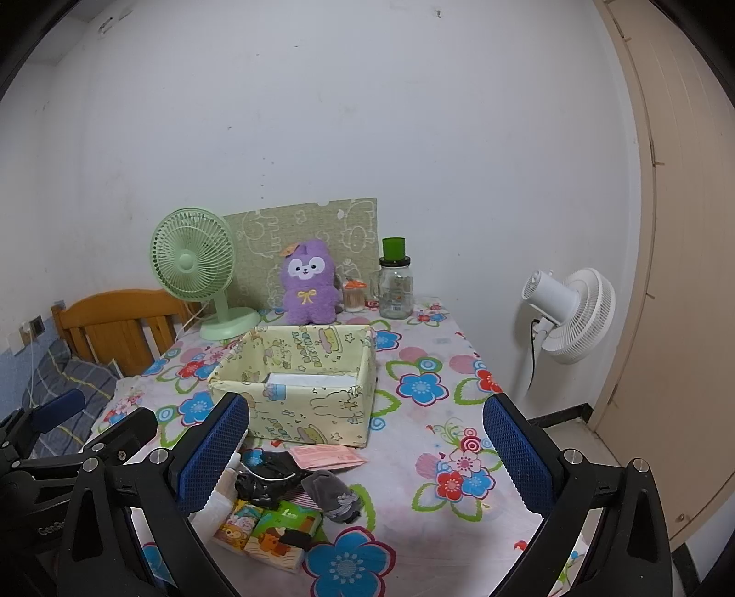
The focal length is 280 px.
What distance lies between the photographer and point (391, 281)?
64.0 centimetres

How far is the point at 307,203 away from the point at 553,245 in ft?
2.520

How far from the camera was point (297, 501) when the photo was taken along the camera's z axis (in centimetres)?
25.2

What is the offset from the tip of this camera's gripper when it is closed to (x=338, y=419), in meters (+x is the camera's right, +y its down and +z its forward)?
(-0.031, 0.081, 0.172)

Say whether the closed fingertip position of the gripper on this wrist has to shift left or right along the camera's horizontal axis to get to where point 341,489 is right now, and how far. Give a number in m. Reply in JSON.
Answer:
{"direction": "left", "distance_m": 0.024}

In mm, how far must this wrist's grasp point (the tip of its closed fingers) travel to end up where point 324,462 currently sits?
182

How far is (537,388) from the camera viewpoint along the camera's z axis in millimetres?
999

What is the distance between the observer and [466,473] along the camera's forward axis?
0.271 meters

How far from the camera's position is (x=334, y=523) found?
0.228m

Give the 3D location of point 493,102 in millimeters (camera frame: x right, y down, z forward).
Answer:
(368, -611, 580)

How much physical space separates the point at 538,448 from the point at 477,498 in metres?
0.237

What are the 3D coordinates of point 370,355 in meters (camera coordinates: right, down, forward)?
(0.007, 0.054, 0.372)

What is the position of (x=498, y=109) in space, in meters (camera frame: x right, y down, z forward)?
(0.384, -0.593, 0.588)

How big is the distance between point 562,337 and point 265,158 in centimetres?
92.4

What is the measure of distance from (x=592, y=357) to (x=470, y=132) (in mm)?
1052

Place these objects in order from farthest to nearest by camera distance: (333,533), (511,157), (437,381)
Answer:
(511,157) > (437,381) > (333,533)

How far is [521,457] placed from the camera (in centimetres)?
7.4

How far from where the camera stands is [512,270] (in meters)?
0.781

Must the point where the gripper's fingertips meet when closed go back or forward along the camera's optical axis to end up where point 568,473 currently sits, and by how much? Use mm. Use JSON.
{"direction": "back", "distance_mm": 75}

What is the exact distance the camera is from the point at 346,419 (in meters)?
0.300

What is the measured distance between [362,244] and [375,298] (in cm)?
15.1

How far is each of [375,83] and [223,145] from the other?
0.445 metres

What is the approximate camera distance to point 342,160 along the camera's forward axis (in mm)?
652

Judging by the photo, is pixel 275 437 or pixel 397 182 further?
pixel 397 182

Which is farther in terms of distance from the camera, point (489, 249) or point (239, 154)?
point (489, 249)

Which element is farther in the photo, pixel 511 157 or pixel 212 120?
pixel 511 157

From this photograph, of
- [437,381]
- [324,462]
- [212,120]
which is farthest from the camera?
[212,120]
